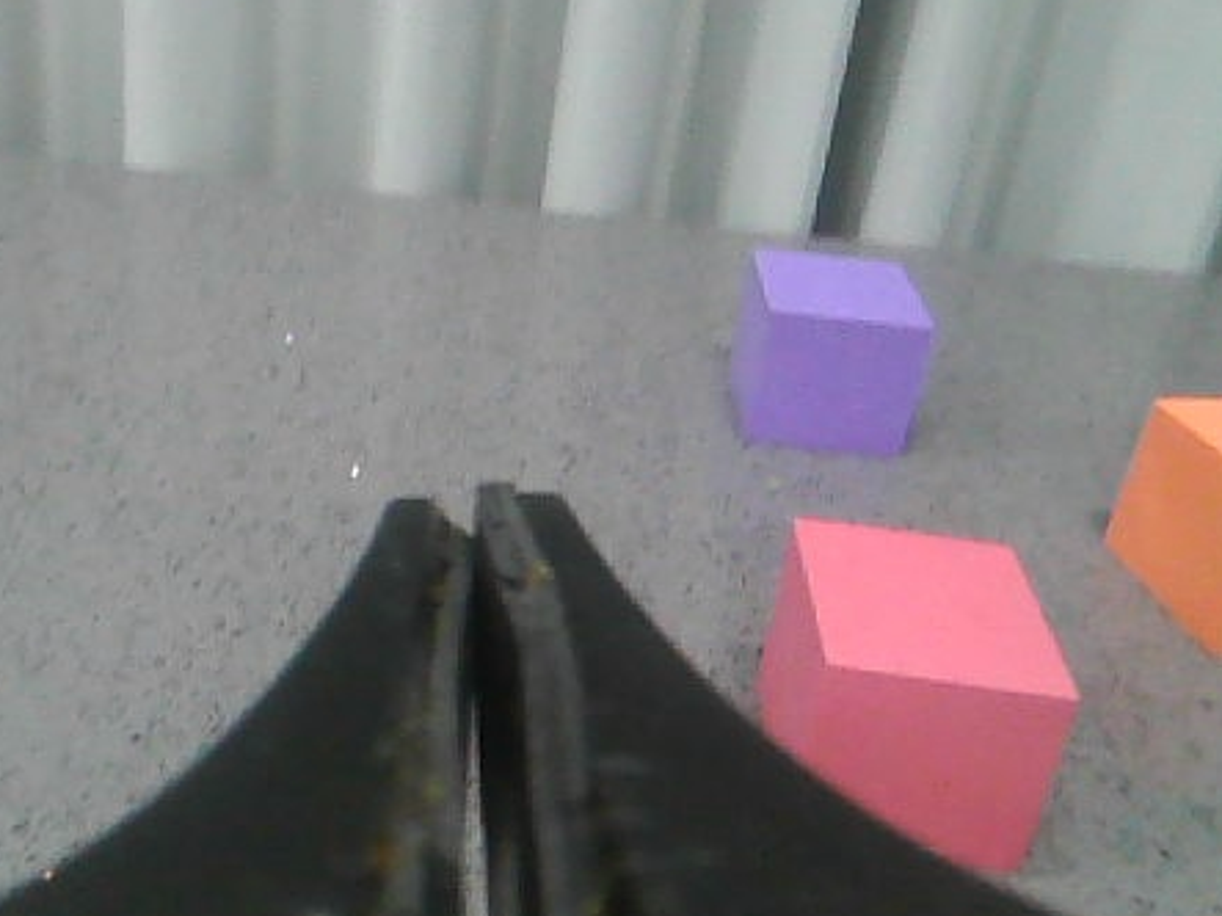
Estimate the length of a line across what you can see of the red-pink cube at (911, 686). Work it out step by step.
Actual size ≈ 8.1 cm
Edge pixels: (766, 651), (1069, 726)
Size in pixels = √((1069 − 766)² + (726 − 651)²) = 312 px
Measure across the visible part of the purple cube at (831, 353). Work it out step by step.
Actual size ≈ 7.6 cm
Edge pixels: (822, 447), (841, 257)
Size in pixels = √((841 − 822)² + (447 − 257)²) = 191 px
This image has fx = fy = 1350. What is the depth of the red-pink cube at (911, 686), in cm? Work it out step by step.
Depth = focal length × actual size / size in pixels = 1350 × 8.1 / 312 = 35.0 cm
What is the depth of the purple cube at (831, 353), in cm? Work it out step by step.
Depth = focal length × actual size / size in pixels = 1350 × 7.6 / 191 = 53.7 cm
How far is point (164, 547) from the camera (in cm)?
43.5
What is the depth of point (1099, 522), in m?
0.496
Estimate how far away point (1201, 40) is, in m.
0.690
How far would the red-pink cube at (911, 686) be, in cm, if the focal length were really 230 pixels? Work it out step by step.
Depth = focal length × actual size / size in pixels = 230 × 8.1 / 312 = 6.0 cm
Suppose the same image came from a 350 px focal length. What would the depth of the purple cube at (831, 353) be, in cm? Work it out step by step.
Depth = focal length × actual size / size in pixels = 350 × 7.6 / 191 = 13.9 cm
